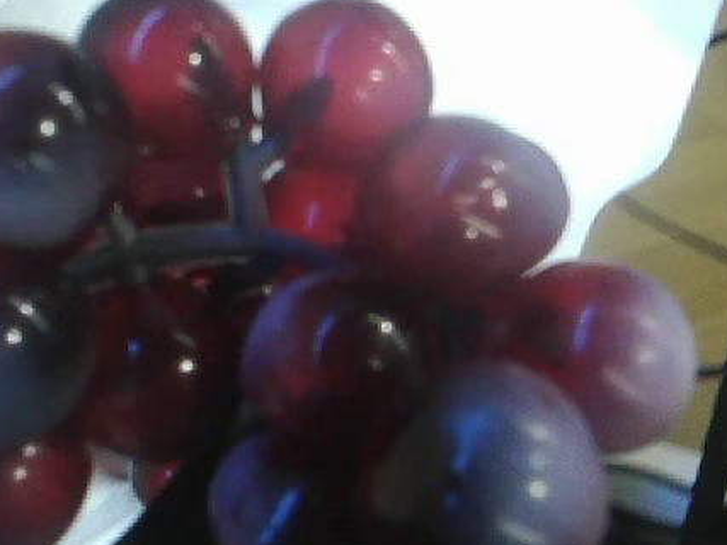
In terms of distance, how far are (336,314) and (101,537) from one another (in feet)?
0.690

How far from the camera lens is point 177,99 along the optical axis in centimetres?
9.8

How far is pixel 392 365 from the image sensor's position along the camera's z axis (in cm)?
8.7

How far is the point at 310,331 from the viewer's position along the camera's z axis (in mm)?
87

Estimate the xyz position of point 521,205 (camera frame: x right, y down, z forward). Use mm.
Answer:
(17, -7, 89)

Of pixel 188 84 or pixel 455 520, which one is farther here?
pixel 188 84

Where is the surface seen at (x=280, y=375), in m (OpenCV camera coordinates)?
(-0.009, 0.011, 0.087)

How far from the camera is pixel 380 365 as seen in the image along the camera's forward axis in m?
0.086

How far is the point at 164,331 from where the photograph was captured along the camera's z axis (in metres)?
0.102

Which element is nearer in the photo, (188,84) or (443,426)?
(443,426)

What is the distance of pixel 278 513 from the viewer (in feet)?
0.269

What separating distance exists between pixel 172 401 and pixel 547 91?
0.310 meters

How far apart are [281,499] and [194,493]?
0.040 feet

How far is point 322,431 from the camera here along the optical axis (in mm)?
86

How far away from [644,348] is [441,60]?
0.287 metres

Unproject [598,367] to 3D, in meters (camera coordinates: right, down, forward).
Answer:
(0.023, 0.009, 0.087)

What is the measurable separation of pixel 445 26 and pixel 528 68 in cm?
4.4

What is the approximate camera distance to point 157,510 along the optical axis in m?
0.086

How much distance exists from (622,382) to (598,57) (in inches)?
13.25

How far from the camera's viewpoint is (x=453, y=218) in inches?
3.46
